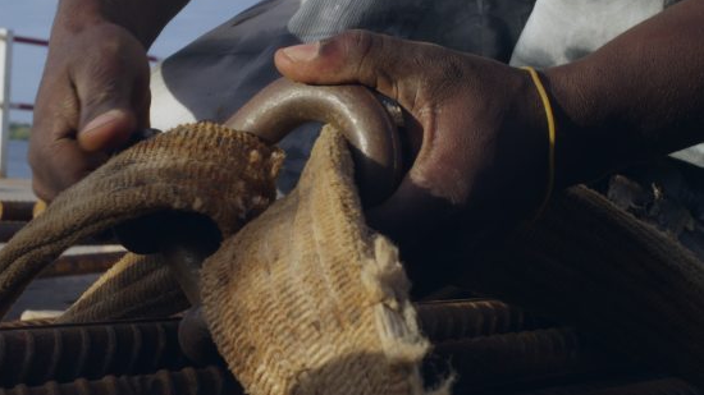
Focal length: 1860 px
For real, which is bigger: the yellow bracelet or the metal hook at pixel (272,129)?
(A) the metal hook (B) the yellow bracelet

A

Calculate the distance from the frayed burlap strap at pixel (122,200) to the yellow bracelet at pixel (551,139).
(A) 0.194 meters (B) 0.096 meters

A

